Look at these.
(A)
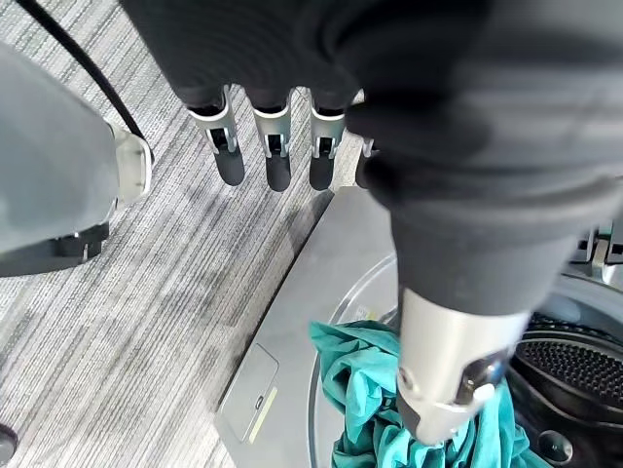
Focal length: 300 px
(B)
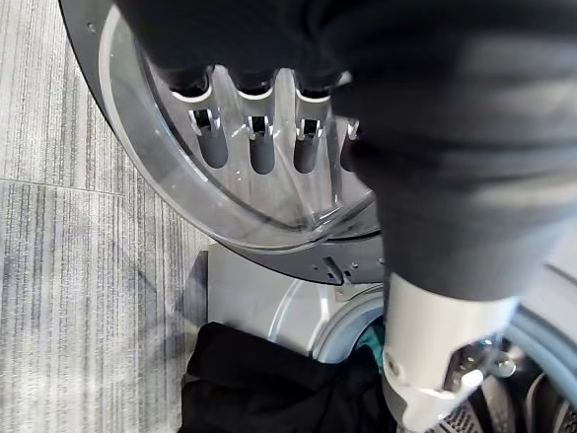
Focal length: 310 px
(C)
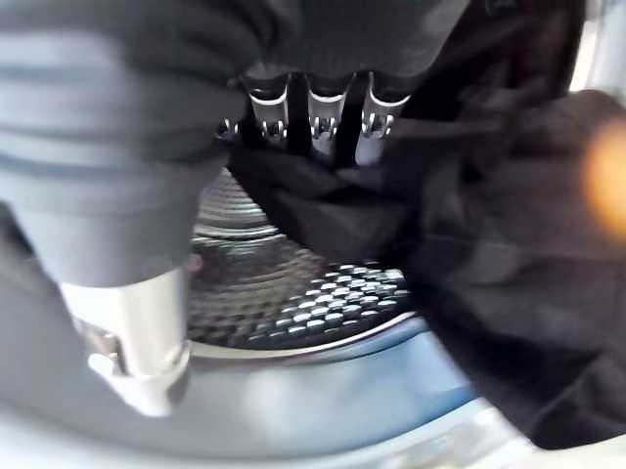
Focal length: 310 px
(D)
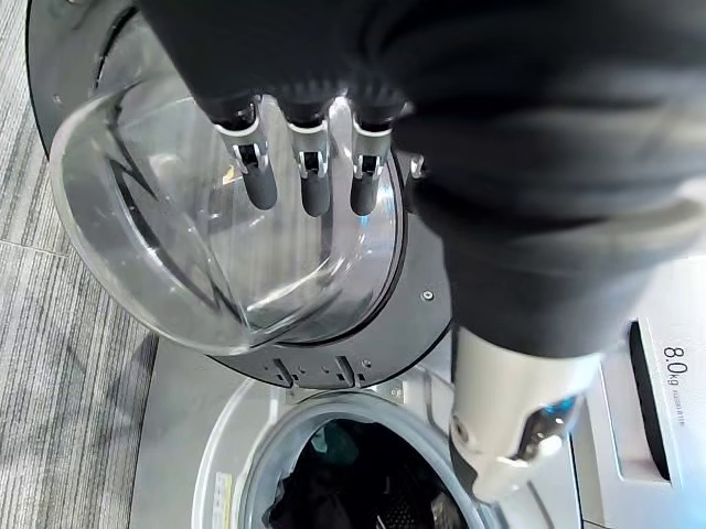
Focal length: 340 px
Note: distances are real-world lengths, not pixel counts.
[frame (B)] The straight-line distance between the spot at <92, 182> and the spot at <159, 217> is 0.124 m.
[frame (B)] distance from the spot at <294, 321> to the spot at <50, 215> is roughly 0.401 m
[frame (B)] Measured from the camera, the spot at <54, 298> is 0.463 m away.
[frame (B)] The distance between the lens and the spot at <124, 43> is 0.236 m.
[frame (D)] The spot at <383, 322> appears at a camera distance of 0.329 m.
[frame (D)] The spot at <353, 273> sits 0.314 m from the camera.
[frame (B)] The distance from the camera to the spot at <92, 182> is 0.531 m.
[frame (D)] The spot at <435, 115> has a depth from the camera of 0.058 m.
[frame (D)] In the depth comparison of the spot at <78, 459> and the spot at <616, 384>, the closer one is the spot at <616, 384>.
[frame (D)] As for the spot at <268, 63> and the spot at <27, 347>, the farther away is the spot at <27, 347>.
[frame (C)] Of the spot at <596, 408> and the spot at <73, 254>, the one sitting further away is the spot at <596, 408>.
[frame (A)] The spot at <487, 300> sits 0.064 m from the camera.
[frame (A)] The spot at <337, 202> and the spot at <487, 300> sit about 0.585 m from each other.
